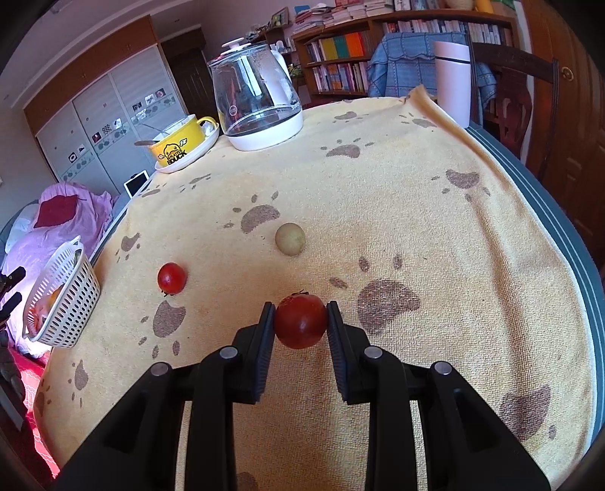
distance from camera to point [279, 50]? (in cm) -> 165.7 centimetres
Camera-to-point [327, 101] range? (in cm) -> 152.9 centimetres
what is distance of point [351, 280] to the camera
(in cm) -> 16.8 centimetres
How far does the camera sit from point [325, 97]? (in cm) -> 158.6 centimetres
